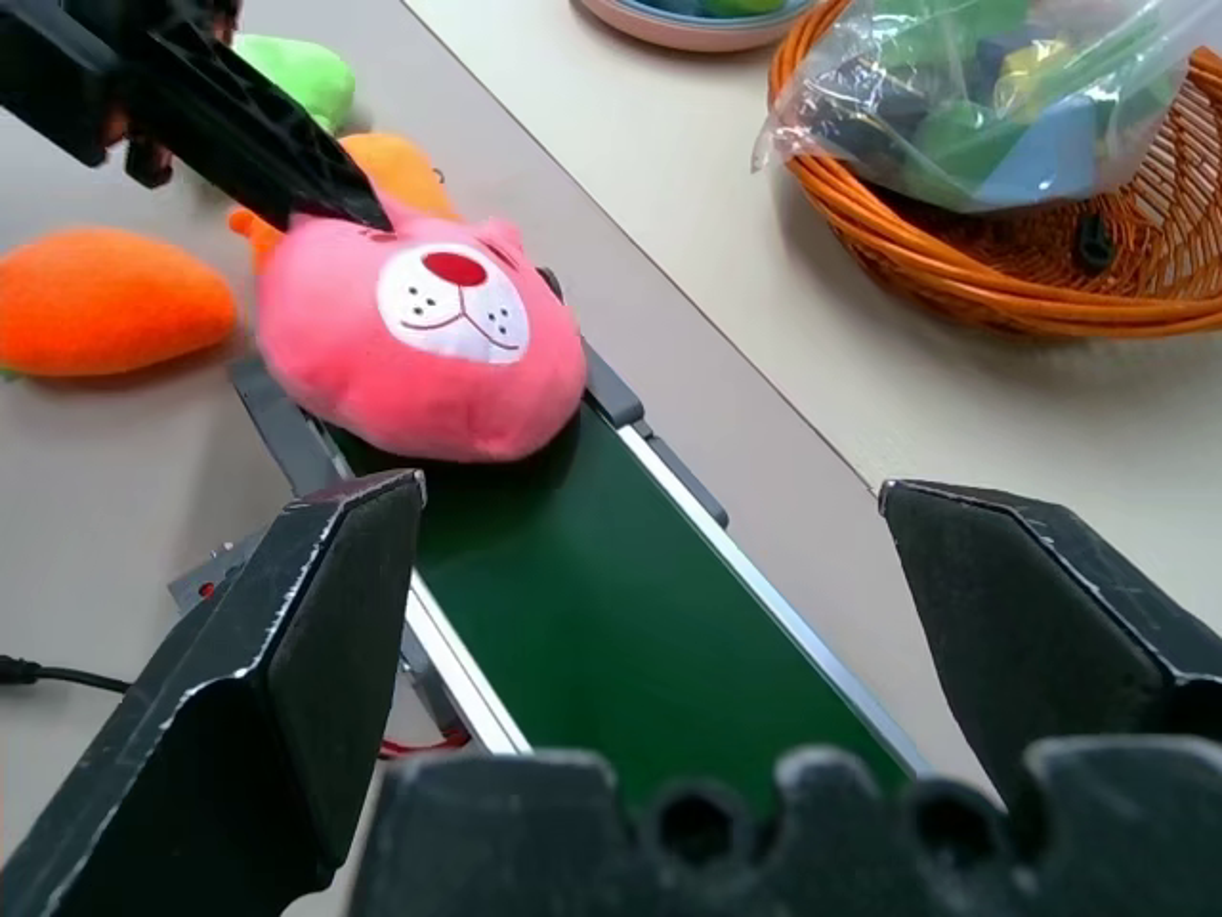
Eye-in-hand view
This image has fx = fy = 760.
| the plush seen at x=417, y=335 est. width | 9.4 cm |
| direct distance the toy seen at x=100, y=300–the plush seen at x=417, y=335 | 17.5 cm |
